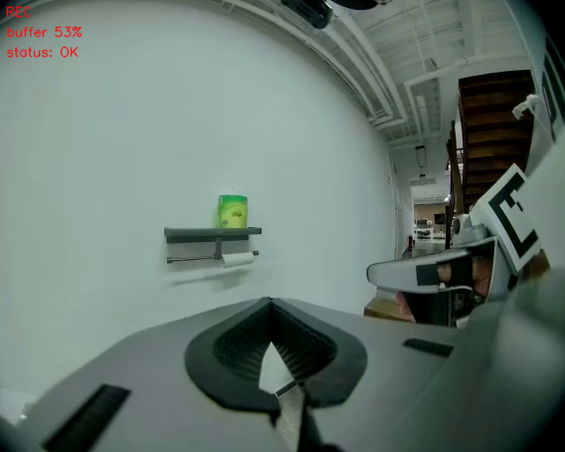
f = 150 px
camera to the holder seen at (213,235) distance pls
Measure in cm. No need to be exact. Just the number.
38

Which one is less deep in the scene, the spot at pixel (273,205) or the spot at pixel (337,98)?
spot at pixel (273,205)

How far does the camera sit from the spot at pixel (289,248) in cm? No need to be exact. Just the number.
69

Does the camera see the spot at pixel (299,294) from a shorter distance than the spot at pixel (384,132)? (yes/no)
yes

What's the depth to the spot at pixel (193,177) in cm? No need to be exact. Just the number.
43

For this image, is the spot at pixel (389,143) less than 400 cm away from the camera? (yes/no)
yes

